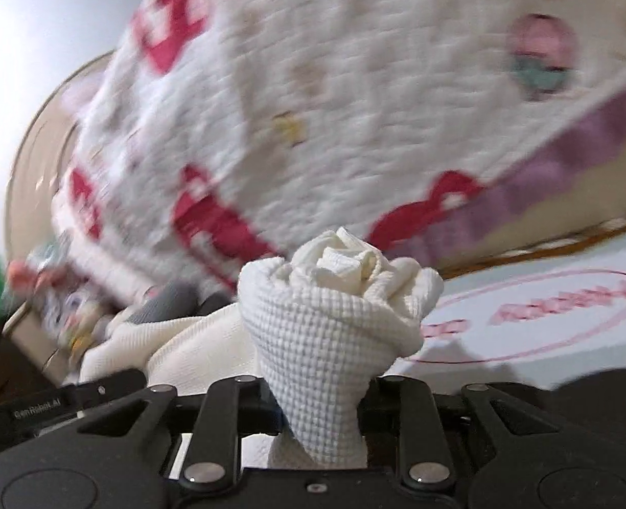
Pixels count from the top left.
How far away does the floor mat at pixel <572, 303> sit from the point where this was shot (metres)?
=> 0.303 metres
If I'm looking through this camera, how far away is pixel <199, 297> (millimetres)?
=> 633 millimetres
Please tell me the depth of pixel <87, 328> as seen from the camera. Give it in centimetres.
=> 86.9 centimetres
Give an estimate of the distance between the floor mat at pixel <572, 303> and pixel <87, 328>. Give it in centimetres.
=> 102.8 centimetres
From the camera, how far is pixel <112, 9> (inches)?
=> 62.0 inches
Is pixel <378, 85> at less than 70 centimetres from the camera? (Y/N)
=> Y
